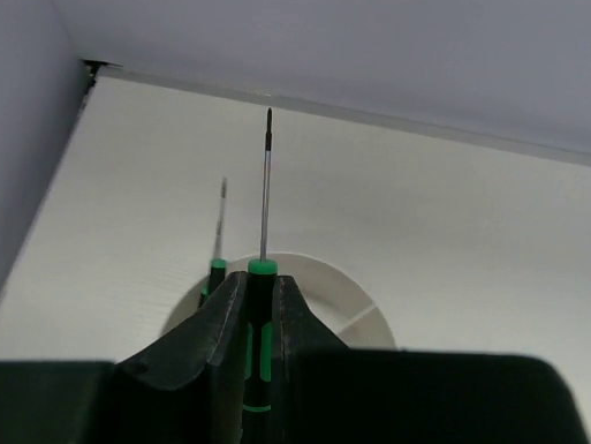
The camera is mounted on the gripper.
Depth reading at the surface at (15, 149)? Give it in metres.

0.398 m.

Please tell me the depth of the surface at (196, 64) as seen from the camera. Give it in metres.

0.446 m.

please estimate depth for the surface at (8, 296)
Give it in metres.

0.354 m.

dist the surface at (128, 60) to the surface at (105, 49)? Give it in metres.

0.024 m.

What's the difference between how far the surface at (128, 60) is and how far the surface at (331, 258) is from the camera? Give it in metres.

0.071 m.

